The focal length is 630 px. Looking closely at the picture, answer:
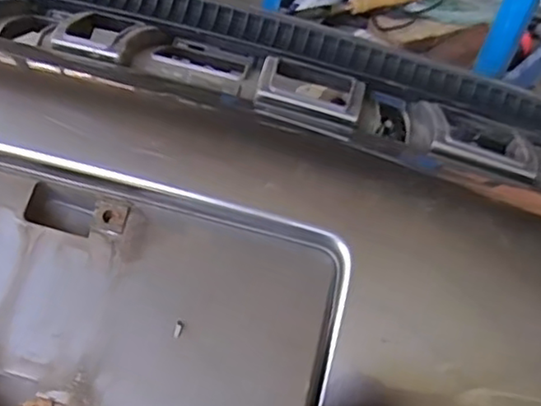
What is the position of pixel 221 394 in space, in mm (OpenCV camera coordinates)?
(-27, 101, 327)

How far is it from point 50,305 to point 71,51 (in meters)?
0.182

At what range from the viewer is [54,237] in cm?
34.8

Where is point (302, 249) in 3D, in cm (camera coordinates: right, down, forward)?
(1.6, 2.7, 36.3)

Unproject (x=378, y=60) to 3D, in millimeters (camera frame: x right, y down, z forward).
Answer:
(78, -107, 508)

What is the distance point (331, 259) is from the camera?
1.188 feet

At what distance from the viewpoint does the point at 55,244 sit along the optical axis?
0.347 metres

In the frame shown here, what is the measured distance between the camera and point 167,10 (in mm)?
503

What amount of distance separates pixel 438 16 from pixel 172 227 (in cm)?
78.1

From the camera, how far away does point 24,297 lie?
336 millimetres

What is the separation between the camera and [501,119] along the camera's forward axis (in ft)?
1.744

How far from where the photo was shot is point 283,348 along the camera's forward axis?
338 mm

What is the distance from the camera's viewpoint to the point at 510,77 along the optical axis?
0.925 meters

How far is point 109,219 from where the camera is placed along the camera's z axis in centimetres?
35.8
